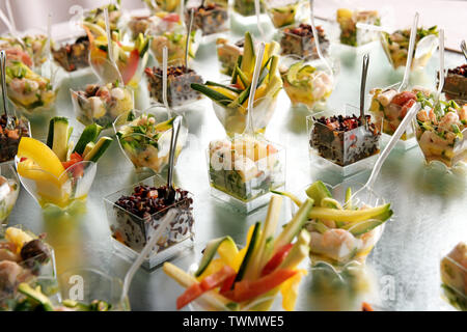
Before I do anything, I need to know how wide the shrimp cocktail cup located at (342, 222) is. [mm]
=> 63 millimetres.
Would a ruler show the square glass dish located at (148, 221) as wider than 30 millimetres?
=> Yep.
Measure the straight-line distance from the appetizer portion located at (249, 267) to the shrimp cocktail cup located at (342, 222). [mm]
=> 73 millimetres.
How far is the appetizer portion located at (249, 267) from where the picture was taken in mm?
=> 537 millimetres.
